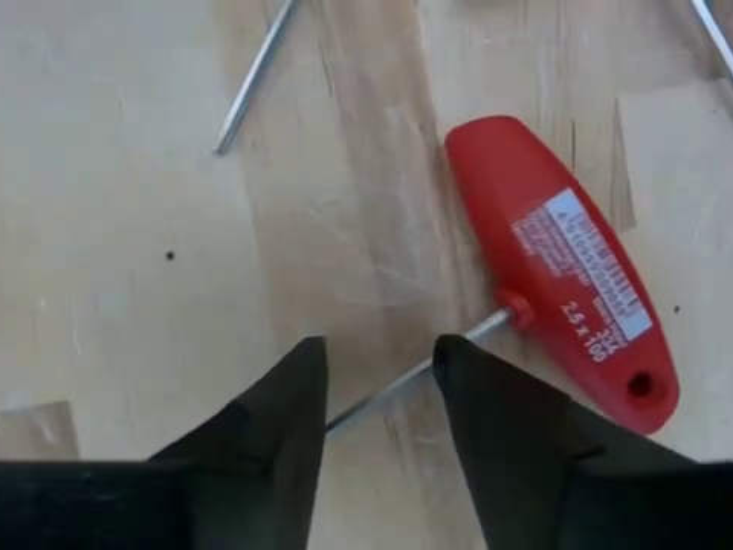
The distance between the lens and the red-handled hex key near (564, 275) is 4 in.
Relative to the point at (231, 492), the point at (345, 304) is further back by 2 in.
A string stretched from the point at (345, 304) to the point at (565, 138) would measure 2 in.
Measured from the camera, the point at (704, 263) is 4 in away.
